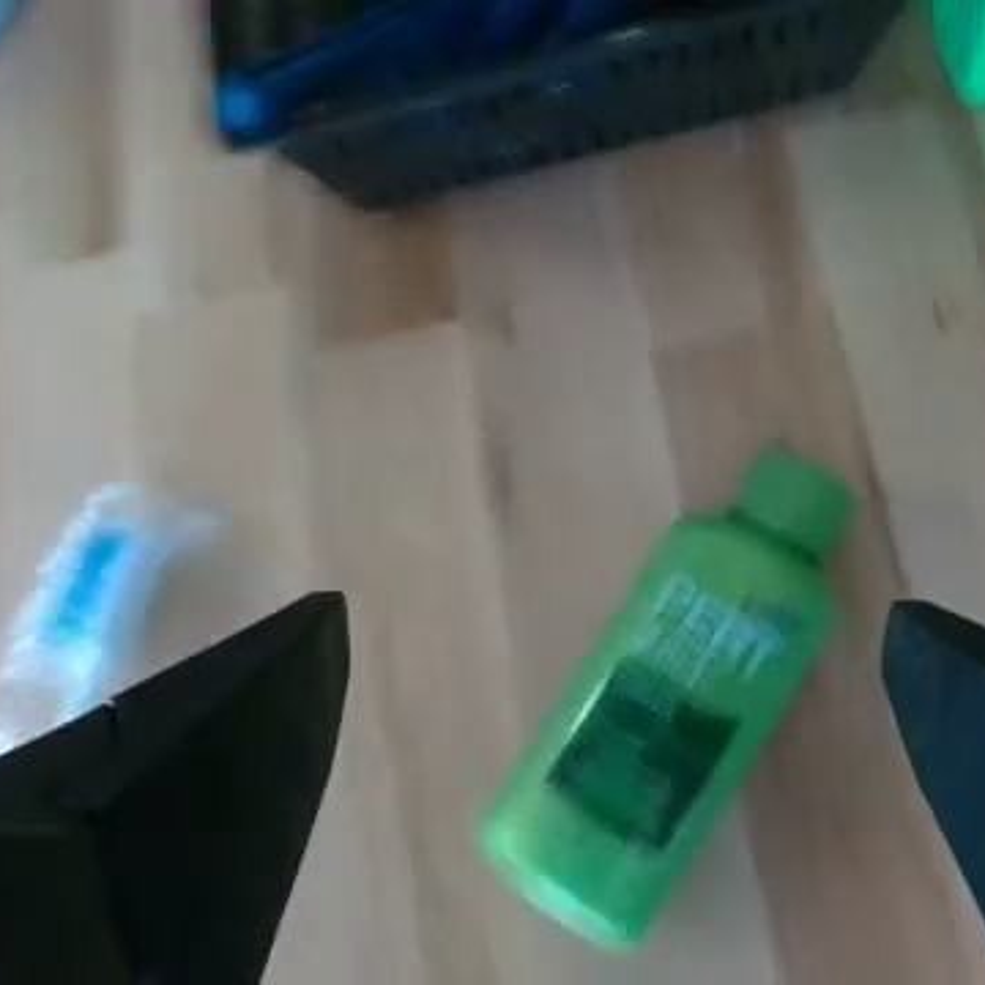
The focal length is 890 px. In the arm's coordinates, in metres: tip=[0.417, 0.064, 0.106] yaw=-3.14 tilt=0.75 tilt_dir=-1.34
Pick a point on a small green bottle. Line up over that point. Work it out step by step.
Small green bottle: at (668, 696)
Where the gripper would land: (673, 726)
Error right in the image ≈ -0.001 m
Error up in the image ≈ 0.006 m
Image right, in the arm's axes = (cos(yaw), sin(yaw)) = (cos(-3.14), sin(-3.14)) = (-1.000, -0.002)
Image up, in the arm's axes = (-sin(yaw), cos(yaw)) = (0.002, -1.000)
Move = error right × image right + error up × image up = -0.001 × (-1.000, -0.002) + 0.006 × (0.002, -1.000) = (0.001, -0.006) m
New position = tip + move = (0.417, 0.064) + (0.001, -0.006) = (0.418, 0.058) m
Distance to move = √(0.001² + (-0.006)²) = 0.006 m
Lined up already (within 0.02 m)? 0.006 < 0.02, so yes
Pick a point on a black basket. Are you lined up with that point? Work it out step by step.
Black basket: at (543, 110)
Where the gripper would land: (673, 726)
Error right in the image ≈ -0.021 m
Error up in the image ≈ 0.132 m
Image right, in the arm's axes = (cos(yaw), sin(yaw)) = (cos(-3.14), sin(-3.14)) = (-1.000, -0.002)
Image up, in the arm's axes = (-sin(yaw), cos(yaw)) = (0.002, -1.000)
Move = error right × image right + error up × image up = -0.021 × (-1.000, -0.002) + 0.132 × (0.002, -1.000) = (0.021, -0.132) m
New position = tip + move = (0.417, 0.064) + (0.021, -0.132) = (0.438, -0.068) m
Distance to move = √(0.021² + (-0.132)²) = 0.134 m
Lined up (within 0.02 m)? 0.134 ≥ 0.02, so no
